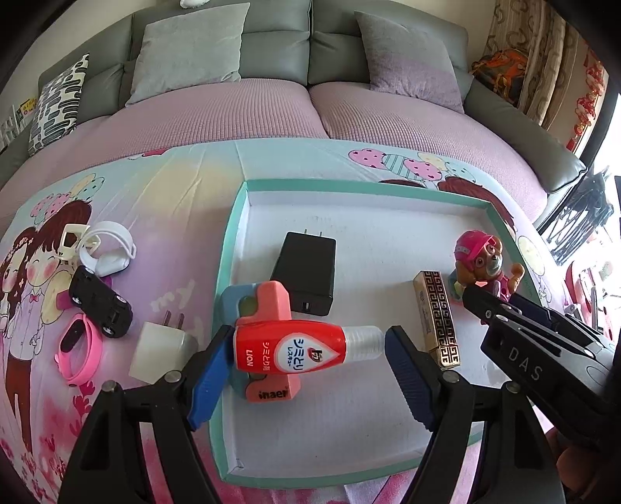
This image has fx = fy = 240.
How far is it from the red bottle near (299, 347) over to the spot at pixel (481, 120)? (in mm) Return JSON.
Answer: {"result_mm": 1121}
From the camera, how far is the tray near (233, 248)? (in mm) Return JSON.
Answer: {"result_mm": 178}
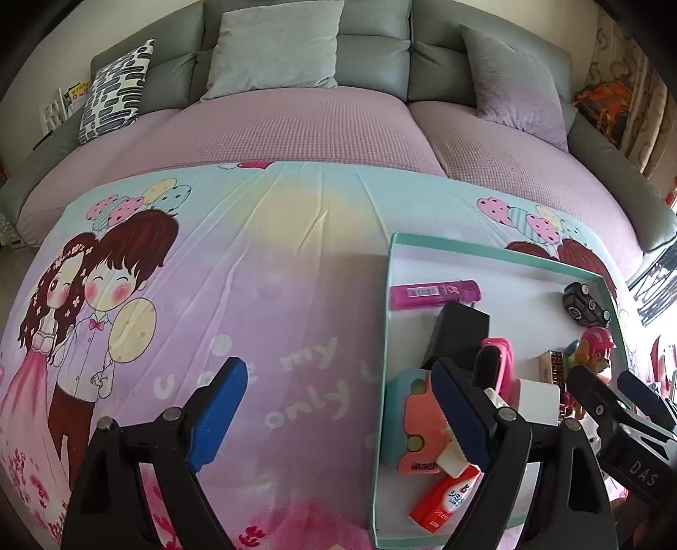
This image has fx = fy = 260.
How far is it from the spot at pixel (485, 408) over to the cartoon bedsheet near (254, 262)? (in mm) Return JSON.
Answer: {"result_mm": 207}
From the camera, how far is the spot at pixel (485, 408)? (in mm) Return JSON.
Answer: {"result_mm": 71}
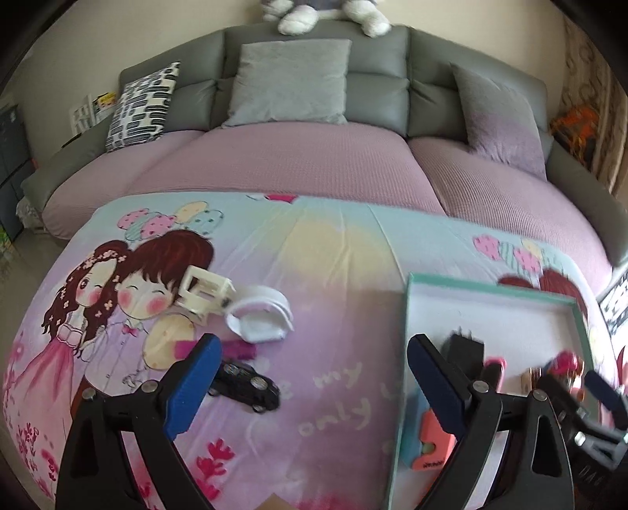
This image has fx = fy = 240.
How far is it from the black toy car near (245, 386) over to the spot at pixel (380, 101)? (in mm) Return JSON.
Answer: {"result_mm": 920}
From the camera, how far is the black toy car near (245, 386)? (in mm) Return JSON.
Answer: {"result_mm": 162}
